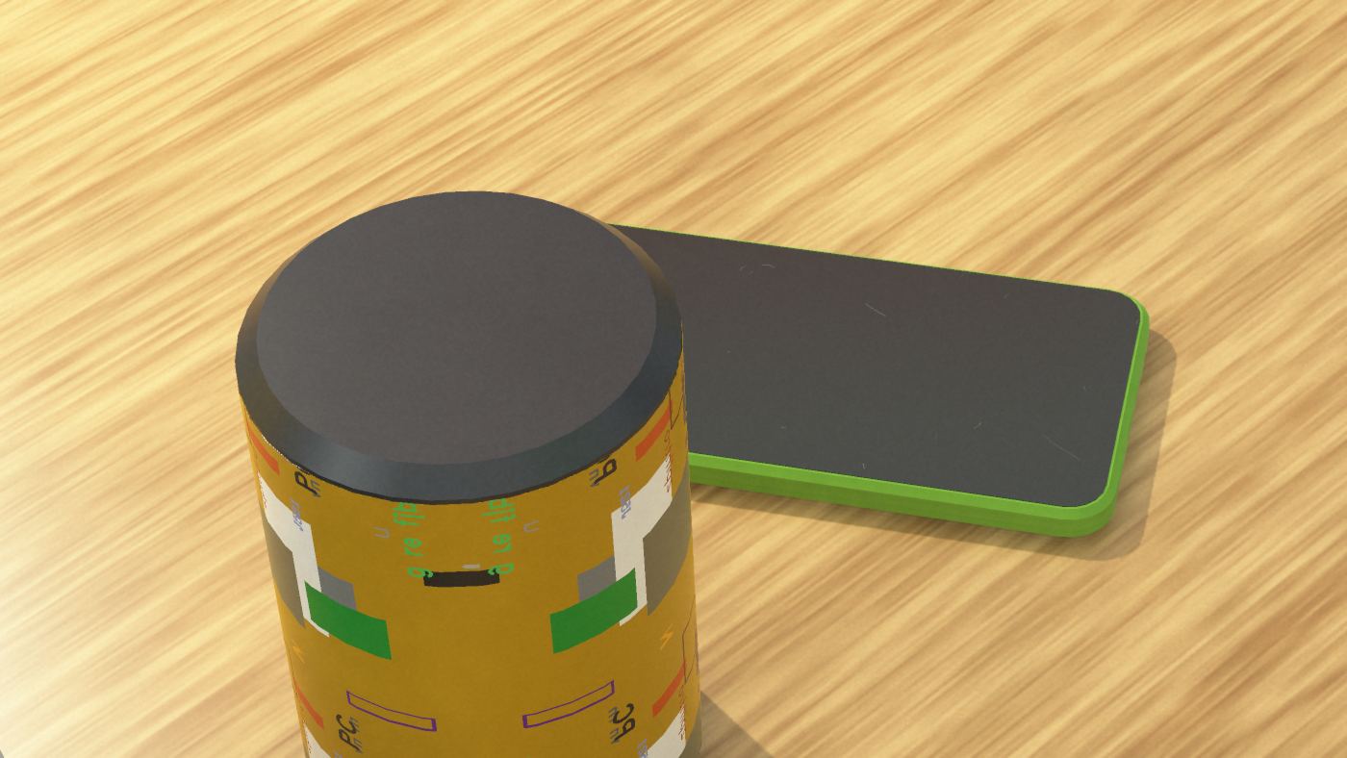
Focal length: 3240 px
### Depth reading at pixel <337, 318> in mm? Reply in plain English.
Seen from the camera, pixel <337, 318> lies at a depth of 535 mm.

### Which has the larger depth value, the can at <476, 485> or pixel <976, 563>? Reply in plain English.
In terms of distance to the camera, between the can at <476, 485> and pixel <976, 563> the larger belongs to pixel <976, 563>.

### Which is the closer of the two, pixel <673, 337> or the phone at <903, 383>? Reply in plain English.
For pixel <673, 337> versus the phone at <903, 383>, closer to the camera is pixel <673, 337>.

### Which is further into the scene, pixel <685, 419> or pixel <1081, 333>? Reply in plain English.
Measured from the camera, the farther of pixel <685, 419> and pixel <1081, 333> is pixel <1081, 333>.

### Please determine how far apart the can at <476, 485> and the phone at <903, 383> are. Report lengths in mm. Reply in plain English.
The can at <476, 485> and the phone at <903, 383> are 174 mm apart.

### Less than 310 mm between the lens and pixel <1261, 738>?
No.

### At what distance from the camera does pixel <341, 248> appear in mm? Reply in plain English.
From where the picture was taken, pixel <341, 248> is about 548 mm away.

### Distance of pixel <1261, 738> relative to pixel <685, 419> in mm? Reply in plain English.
Between pixel <685, 419> and pixel <1261, 738>, the distance is 137 mm.

